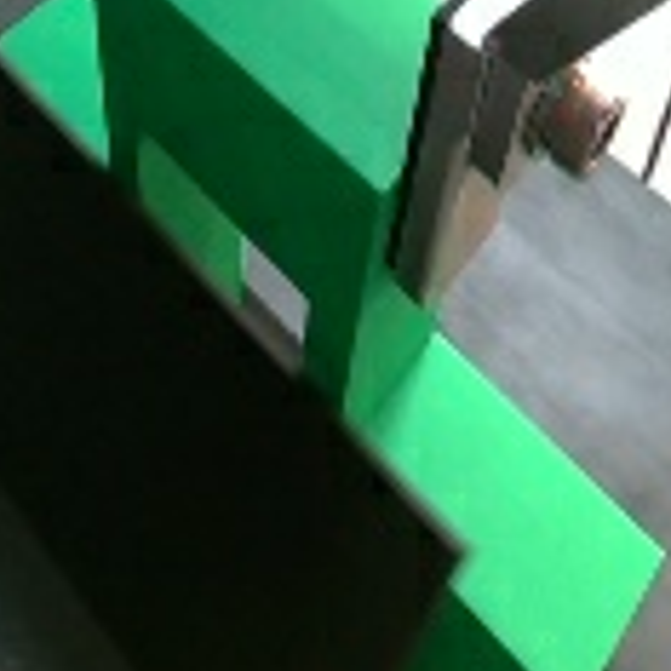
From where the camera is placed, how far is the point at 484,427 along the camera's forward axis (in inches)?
7.10

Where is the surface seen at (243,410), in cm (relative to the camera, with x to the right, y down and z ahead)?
(-1.6, 0.9, 15.1)

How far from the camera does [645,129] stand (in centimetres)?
57.8

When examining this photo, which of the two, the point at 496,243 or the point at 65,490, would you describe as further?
the point at 496,243

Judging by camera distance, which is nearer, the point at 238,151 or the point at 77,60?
the point at 238,151

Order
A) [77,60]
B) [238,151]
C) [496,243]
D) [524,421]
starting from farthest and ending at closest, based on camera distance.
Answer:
[496,243]
[77,60]
[524,421]
[238,151]

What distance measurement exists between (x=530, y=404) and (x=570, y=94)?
30.3cm

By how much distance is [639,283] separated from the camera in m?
0.448

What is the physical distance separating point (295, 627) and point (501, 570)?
0.039 metres

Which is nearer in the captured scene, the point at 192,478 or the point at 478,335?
the point at 192,478

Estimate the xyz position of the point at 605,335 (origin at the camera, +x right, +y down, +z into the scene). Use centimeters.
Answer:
(12.1, -0.1, 42.9)

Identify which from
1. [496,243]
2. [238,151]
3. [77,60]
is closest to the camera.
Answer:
[238,151]

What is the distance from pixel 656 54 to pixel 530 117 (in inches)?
19.52

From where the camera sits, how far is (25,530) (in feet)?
0.532

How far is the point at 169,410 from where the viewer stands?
156 mm

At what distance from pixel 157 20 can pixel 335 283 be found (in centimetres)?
4.3

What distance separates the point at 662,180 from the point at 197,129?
472 mm

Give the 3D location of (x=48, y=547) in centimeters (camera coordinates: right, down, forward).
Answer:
(-5.3, 2.9, 16.2)

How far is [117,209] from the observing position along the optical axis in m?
0.161

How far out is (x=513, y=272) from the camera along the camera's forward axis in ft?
1.436

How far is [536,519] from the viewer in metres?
0.172

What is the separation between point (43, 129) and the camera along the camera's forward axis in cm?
16.6

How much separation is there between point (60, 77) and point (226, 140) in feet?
0.254
